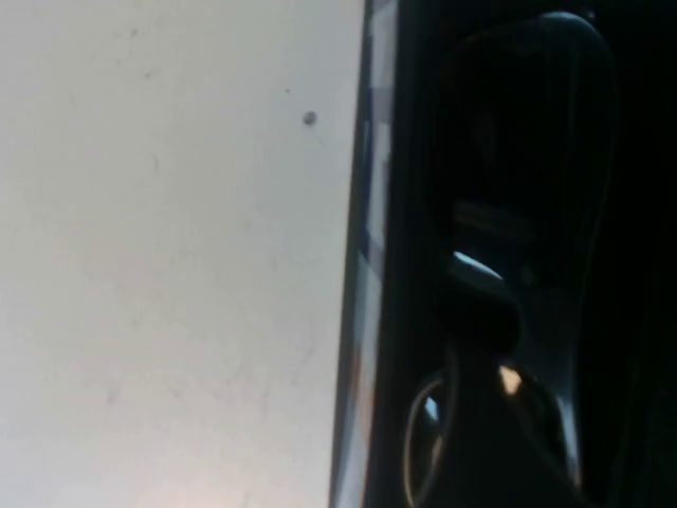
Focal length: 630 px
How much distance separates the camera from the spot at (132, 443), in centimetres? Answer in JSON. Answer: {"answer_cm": 17.3}
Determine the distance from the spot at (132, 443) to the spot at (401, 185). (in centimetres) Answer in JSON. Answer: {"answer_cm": 9.9}
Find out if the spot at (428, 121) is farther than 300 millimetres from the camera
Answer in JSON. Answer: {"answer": false}
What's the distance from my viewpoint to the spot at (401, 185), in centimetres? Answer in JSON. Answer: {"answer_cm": 15.4}
